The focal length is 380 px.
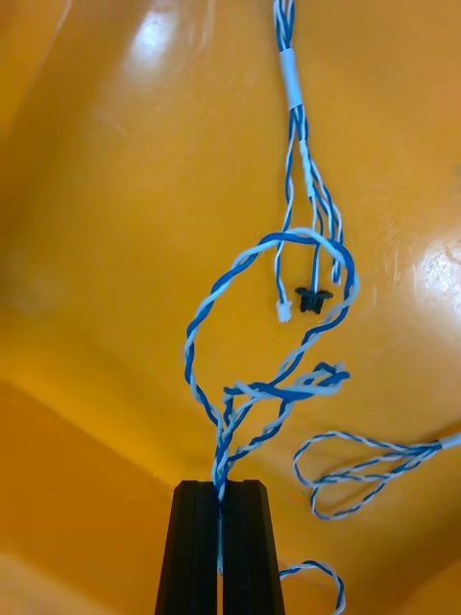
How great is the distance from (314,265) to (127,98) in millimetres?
100

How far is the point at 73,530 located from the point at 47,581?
2.0 centimetres

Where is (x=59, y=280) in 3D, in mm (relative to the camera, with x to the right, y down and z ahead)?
(-73, -12, 170)

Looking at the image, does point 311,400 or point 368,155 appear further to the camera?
point 311,400

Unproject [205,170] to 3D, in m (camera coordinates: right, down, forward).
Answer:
(-0.007, -0.055, 0.151)

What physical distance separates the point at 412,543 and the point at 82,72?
0.271 m

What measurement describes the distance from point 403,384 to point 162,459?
4.87 inches

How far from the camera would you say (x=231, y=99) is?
5.64 inches

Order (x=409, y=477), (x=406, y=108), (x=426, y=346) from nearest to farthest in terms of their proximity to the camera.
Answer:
(x=406, y=108), (x=426, y=346), (x=409, y=477)

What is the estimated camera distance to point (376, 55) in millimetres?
135

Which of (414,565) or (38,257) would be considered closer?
(38,257)

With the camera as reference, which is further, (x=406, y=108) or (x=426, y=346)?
(x=426, y=346)

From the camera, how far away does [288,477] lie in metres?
0.192

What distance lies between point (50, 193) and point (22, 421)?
10.8cm

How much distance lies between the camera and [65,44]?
5.58 inches

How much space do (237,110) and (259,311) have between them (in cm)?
8.1

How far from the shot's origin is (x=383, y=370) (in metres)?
0.171

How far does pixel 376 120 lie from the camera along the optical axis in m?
0.142

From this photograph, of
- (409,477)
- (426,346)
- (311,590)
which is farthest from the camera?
(311,590)

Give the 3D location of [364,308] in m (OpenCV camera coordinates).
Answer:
(0.061, 0.001, 0.163)

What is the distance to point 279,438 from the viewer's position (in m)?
0.185

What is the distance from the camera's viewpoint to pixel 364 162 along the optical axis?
0.146 m

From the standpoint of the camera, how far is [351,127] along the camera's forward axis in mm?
143
